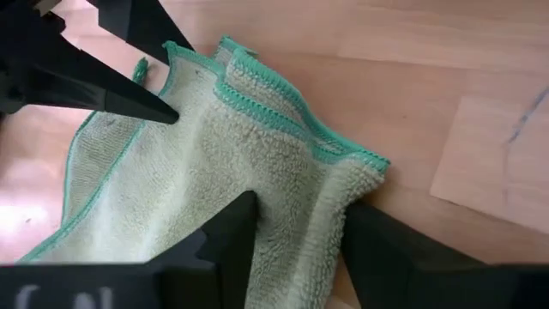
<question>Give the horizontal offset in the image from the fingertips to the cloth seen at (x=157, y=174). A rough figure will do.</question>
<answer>left by 77 mm</answer>
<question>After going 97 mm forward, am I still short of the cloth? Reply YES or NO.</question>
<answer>NO</answer>
